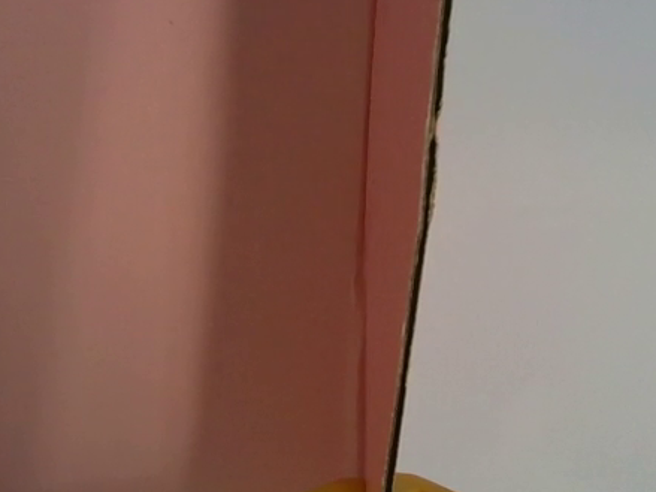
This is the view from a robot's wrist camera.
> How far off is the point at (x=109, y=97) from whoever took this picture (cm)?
Depth: 9.0 cm.
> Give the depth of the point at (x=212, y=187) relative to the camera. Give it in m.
That's 0.093 m.
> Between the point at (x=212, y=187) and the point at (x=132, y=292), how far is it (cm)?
approx 2.0 cm
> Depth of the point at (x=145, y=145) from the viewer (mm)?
The depth is 92 mm.
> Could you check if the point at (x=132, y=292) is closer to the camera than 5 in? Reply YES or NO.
YES
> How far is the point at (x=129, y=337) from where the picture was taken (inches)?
It's about 3.6 in away.
